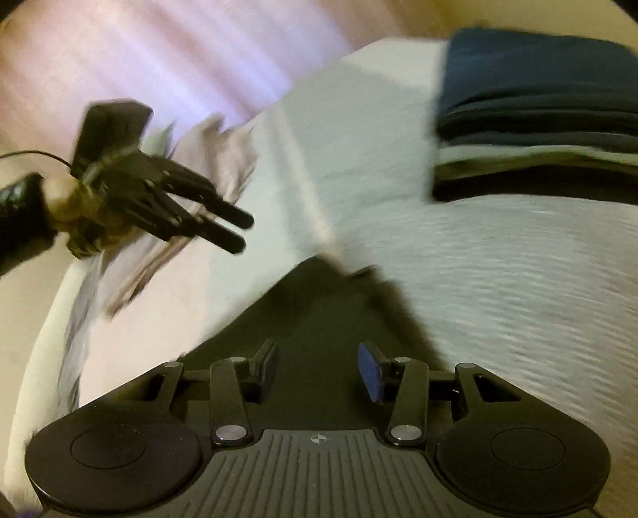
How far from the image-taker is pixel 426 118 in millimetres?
409

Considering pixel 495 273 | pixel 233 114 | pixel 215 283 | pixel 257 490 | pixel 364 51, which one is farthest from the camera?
pixel 233 114

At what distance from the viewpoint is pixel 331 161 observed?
1.646 feet

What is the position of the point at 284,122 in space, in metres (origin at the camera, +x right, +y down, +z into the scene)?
(-0.084, -0.459, 0.801)

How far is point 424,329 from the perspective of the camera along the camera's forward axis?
244 millimetres

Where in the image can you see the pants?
(319,314)

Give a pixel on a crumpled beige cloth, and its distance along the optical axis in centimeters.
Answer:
(229, 159), 78.0 centimeters

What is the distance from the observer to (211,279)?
0.532m

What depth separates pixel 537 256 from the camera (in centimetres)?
20.7

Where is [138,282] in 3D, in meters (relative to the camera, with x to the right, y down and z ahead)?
(-0.502, 0.023, 0.747)

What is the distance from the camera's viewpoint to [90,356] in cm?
86.9

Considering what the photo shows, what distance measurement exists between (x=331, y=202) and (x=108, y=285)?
754mm

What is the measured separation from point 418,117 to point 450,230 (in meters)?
0.261

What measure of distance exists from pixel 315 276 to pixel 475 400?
10.51 inches

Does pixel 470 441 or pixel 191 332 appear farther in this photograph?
pixel 191 332

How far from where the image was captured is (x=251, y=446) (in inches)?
2.05

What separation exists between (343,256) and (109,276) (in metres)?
0.779

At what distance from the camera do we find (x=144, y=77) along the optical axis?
1194 millimetres

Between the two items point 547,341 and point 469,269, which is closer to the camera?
point 547,341
